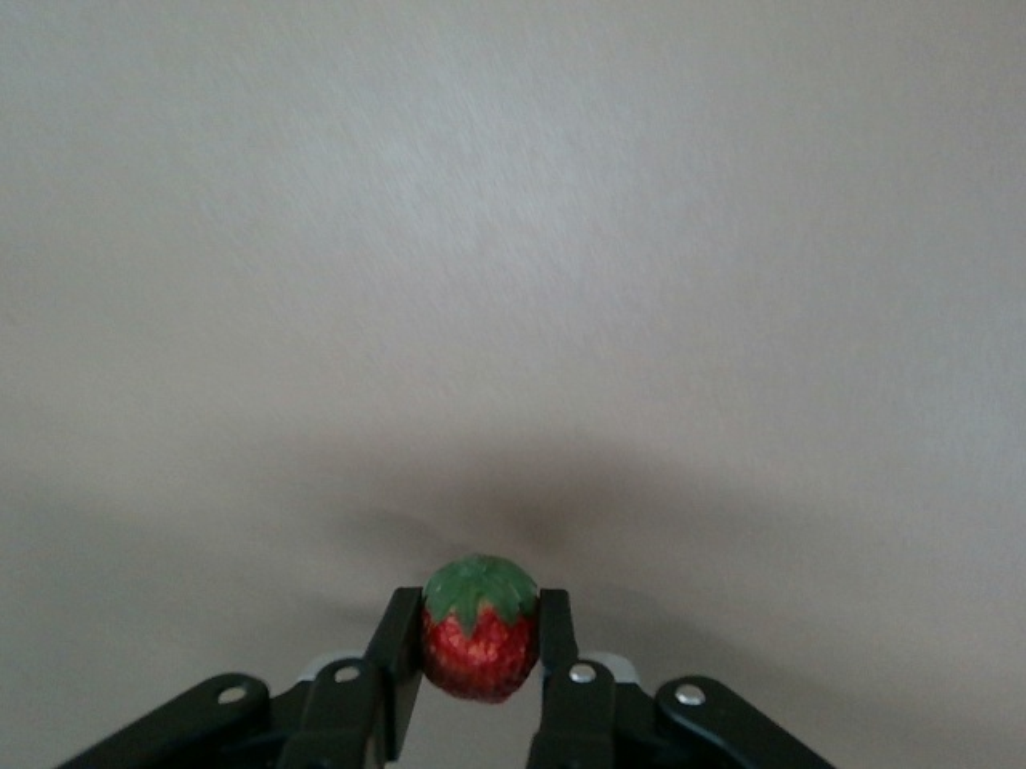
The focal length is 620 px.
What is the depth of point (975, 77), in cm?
16.9
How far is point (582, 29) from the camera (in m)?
0.170
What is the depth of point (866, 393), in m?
0.176
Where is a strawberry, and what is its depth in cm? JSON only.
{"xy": [480, 648], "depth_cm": 13.4}
